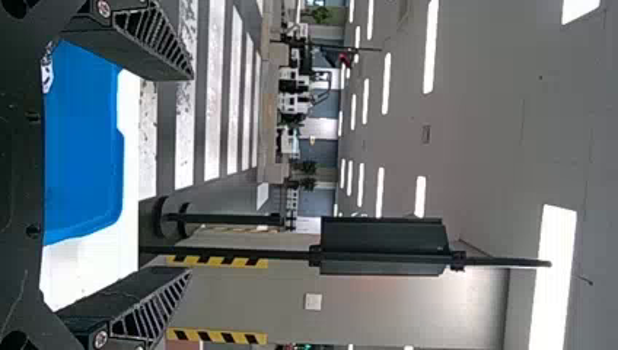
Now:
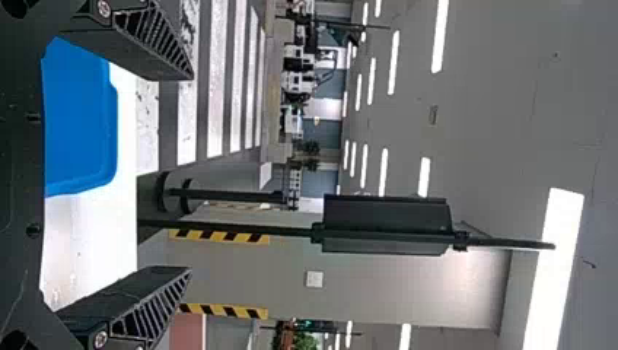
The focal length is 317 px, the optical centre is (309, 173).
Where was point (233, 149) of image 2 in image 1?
[230, 171]
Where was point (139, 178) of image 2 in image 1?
[140, 203]
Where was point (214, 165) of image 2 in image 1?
[212, 188]
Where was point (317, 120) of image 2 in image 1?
[312, 139]
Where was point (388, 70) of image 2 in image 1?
[381, 91]
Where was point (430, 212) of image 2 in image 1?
[427, 232]
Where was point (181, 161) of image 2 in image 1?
[178, 185]
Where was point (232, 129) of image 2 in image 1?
[229, 151]
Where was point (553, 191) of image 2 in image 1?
[546, 208]
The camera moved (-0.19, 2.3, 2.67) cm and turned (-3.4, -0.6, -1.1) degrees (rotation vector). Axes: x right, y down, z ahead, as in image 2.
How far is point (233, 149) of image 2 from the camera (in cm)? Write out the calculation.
In image 1: (230, 171)
Lens distortion: small
With the camera's turn undone = (230, 171) rotated by (3.4, 0.6, 1.1) degrees = (234, 151)
Disparity in y = 151 - 149 = 2 px, too small to triangulate
Depth ~ 440.5 cm
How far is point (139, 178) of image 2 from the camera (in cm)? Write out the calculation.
In image 1: (140, 203)
Lens distortion: small
With the camera's turn undone = (140, 203) rotated by (3.4, 0.6, 1.1) degrees = (144, 181)
Disparity in x = 144 - 139 = 5 px, too small to triangulate
Depth ~ 199.7 cm
